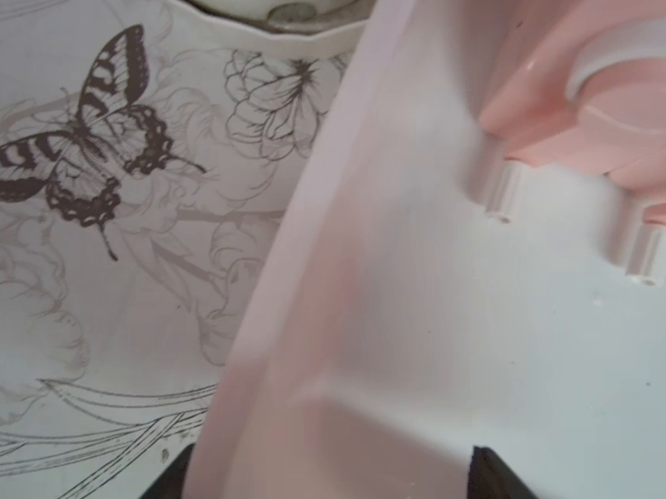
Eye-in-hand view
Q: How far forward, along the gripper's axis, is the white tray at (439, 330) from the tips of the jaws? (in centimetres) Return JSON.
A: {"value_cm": 4.9}
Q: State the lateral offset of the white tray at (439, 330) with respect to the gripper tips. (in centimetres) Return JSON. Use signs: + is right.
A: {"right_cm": 3.5}
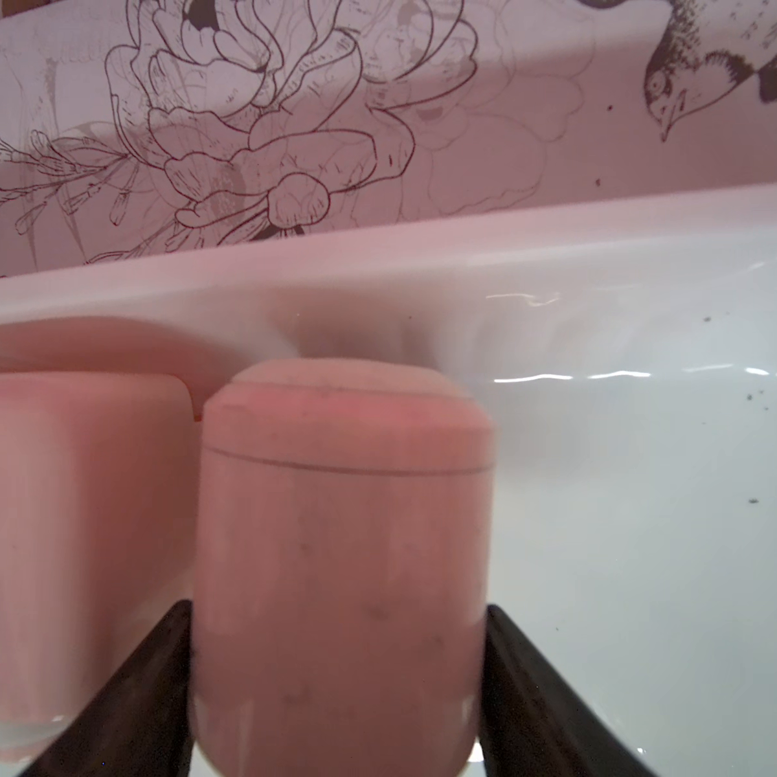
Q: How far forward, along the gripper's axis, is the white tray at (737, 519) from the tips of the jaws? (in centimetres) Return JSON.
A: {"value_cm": 2.9}
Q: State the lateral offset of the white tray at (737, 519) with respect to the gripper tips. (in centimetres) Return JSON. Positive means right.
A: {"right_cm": 11.1}
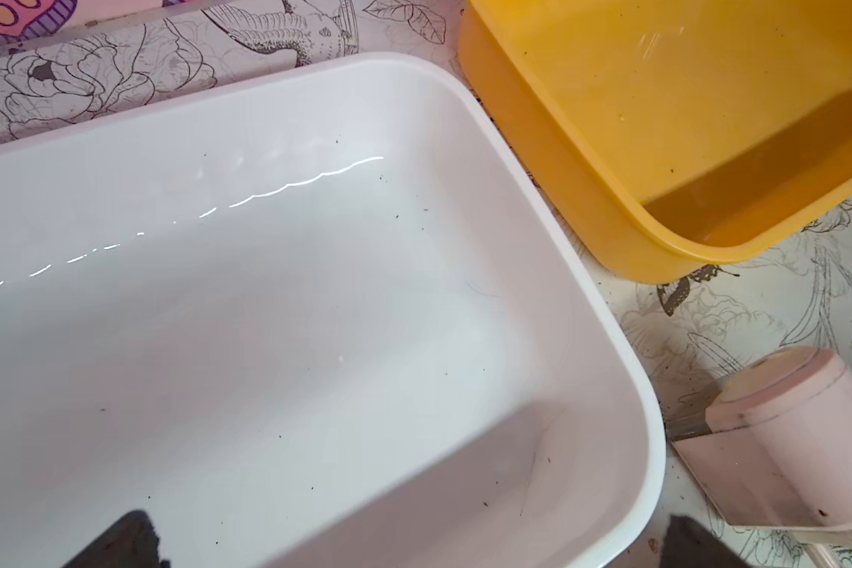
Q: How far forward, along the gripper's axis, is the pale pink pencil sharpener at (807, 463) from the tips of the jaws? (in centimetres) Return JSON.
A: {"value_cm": 8.6}
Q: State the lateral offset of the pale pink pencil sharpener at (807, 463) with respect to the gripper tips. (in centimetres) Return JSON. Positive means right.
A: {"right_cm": 16.1}
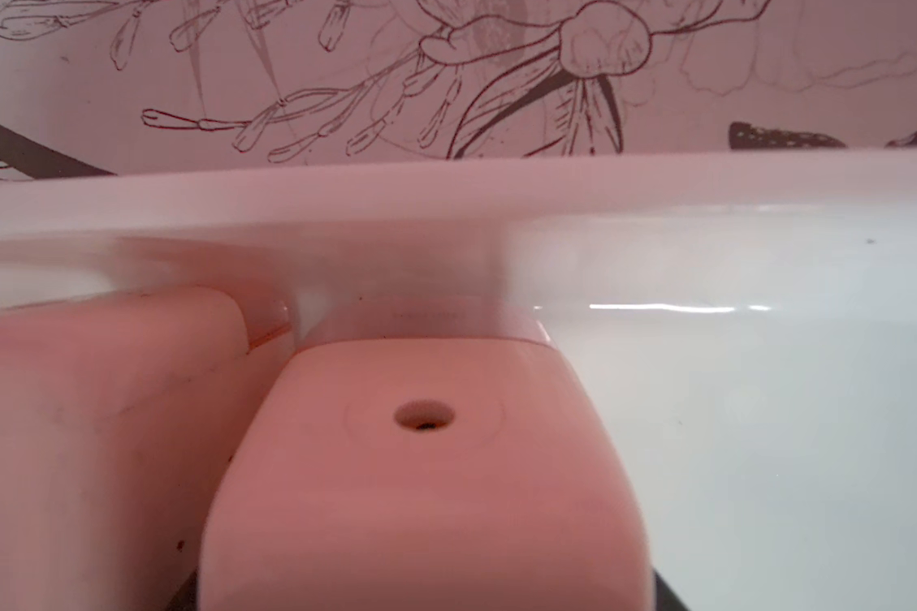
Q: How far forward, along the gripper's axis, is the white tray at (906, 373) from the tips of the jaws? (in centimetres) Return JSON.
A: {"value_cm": 3.7}
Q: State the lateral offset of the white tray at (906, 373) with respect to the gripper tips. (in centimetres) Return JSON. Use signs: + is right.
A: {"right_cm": 11.0}
